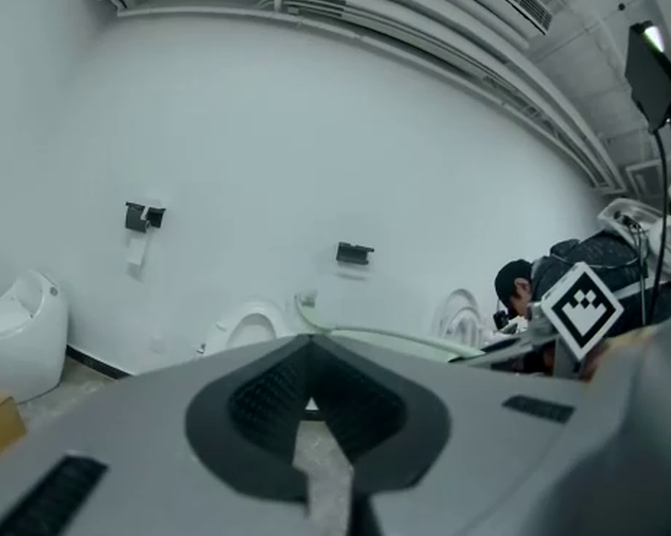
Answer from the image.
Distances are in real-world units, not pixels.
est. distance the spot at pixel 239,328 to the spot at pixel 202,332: 44.2 cm.
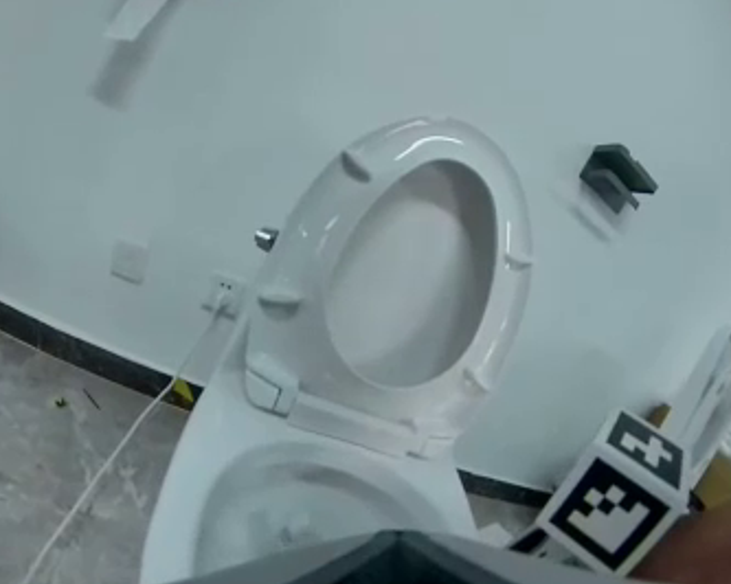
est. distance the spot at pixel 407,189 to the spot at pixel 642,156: 80.8 cm.
